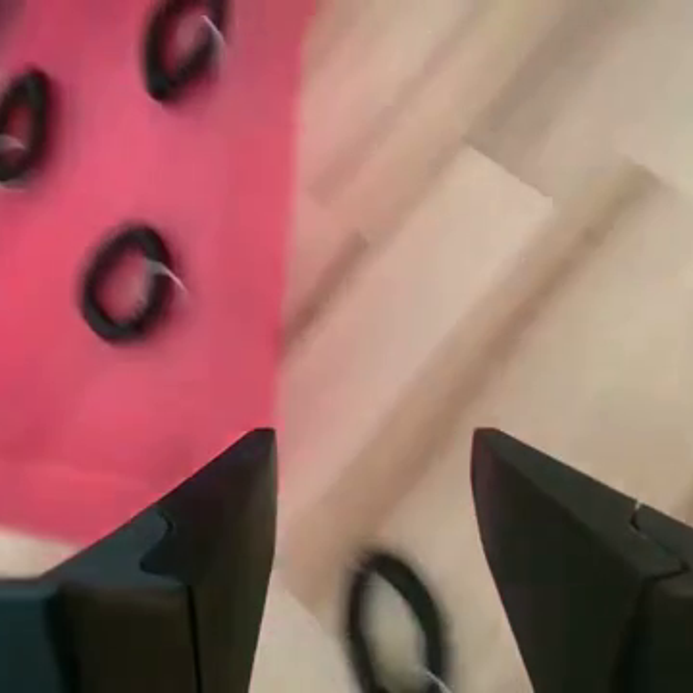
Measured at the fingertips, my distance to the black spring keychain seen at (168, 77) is 23.2 cm.
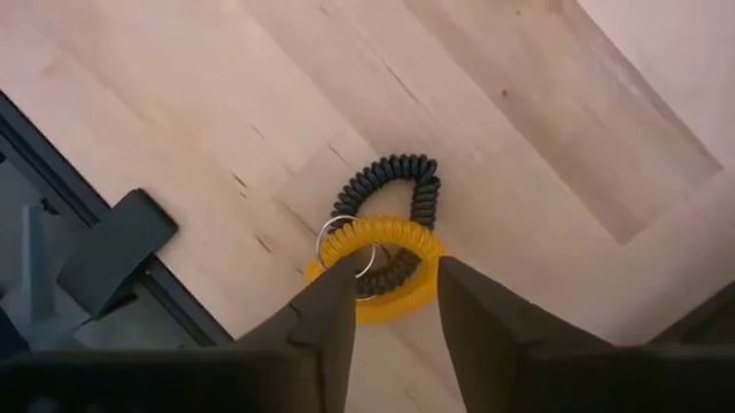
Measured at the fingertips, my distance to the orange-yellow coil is 2.9 cm.
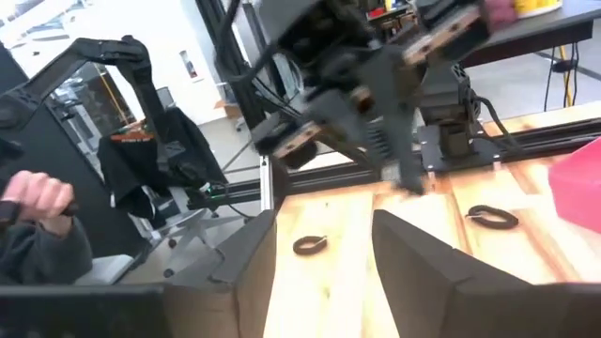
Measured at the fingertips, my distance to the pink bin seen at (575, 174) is 43.7 cm.
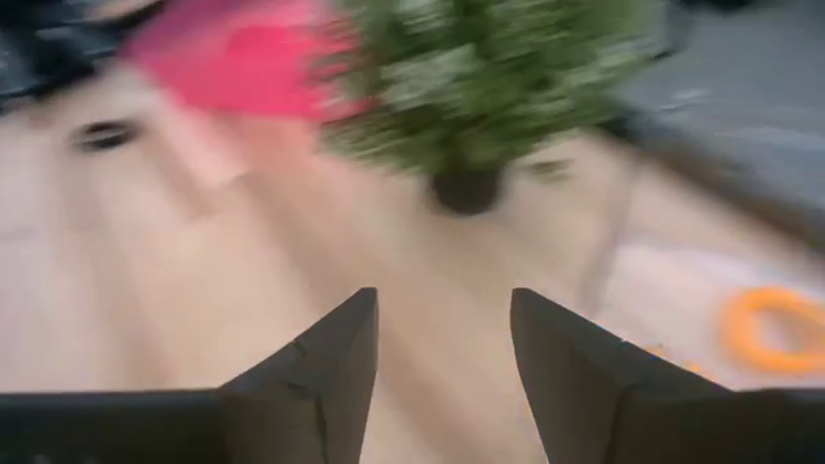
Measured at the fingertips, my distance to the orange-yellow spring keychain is 26.0 cm.
